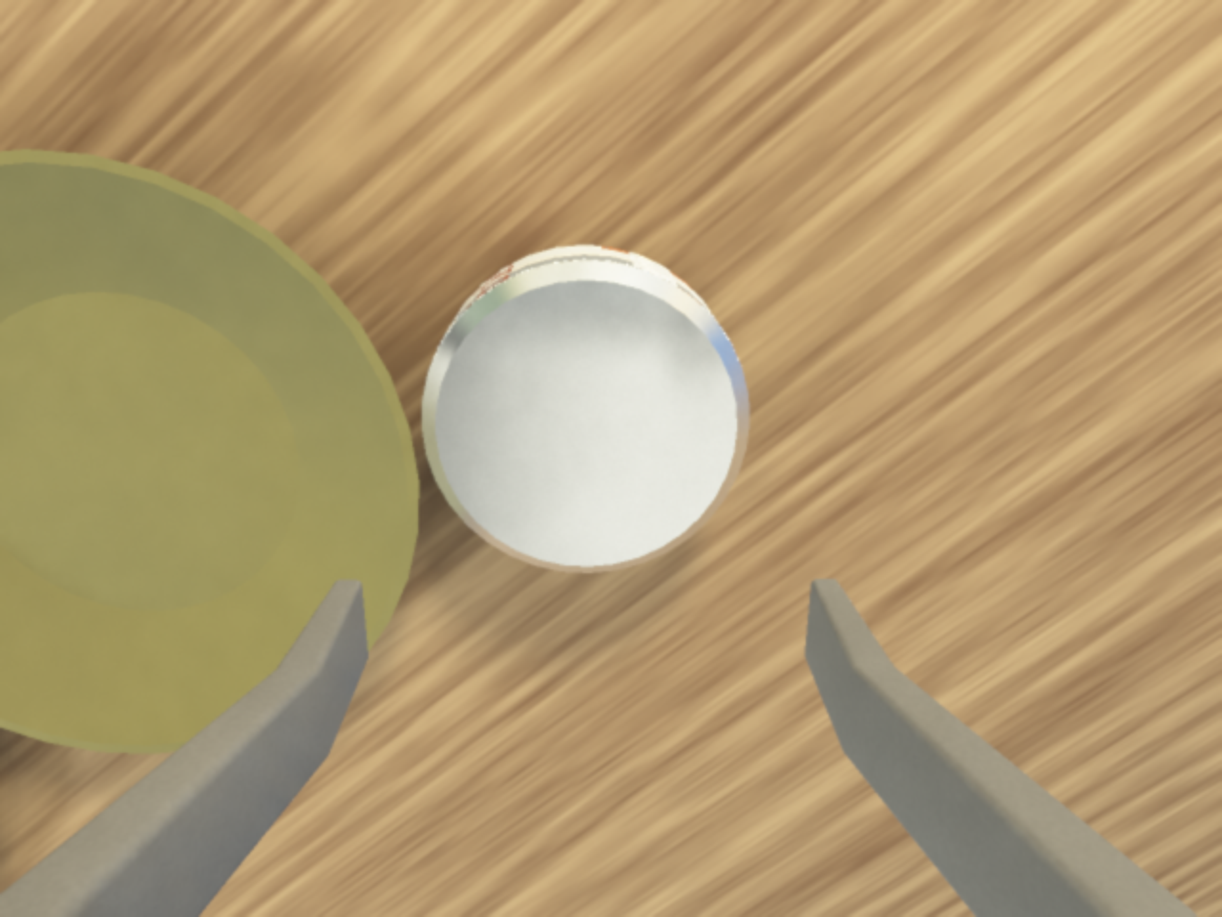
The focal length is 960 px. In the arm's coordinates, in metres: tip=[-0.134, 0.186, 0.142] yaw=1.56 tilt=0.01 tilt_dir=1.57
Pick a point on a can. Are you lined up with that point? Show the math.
Can: at (585, 411)
Spot straight below the gripper: (582, 446)
Gap right in the image: about 0.001 m
Gap up in the image: about 0.009 m
Image right, in the arm's axes = (cos(yaw), sin(yaw)) = (cos(1.56), sin(1.56)) = (0.011, 1.000)
Image up, in the arm's axes = (-sin(yaw), cos(yaw)) = (-1.000, 0.011)
Move = gap right * image right + gap up * image up = 0.001 * (0.011, 1.000) + 0.009 * (-1.000, 0.011) = (-0.009, 0.001) m
New position = tip + move = (-0.134, 0.186) + (-0.009, 0.001) = (-0.143, 0.187) m
Length of the move = sqrt((-0.009)^2 + 0.001^2) = 0.009 m
Lined up (within 0.02 m)? 0.009 < 0.02, so yes
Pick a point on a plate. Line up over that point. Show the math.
Plate: at (174, 455)
Spot straight below the gripper: (582, 446)
Gap right in the image: about -0.117 m
Gap up in the image: about -0.013 m
Image right, in the arm's axes = (cos(yaw), sin(yaw)) = (cos(1.56), sin(1.56)) = (0.011, 1.000)
Image up, in the arm's axes = (-sin(yaw), cos(yaw)) = (-1.000, 0.011)
Move = gap right * image right + gap up * image up = -0.117 * (0.011, 1.000) + (-0.013) * (-1.000, 0.011) = (0.012, -0.117) m
New position = tip + move = (-0.134, 0.186) + (0.012, -0.117) = (-0.122, 0.069) m
Length of the move = sqrt(0.012^2 + (-0.117)^2) = 0.118 m
Lined up already (within 0.02 m)? 0.118 >= 0.02, so no
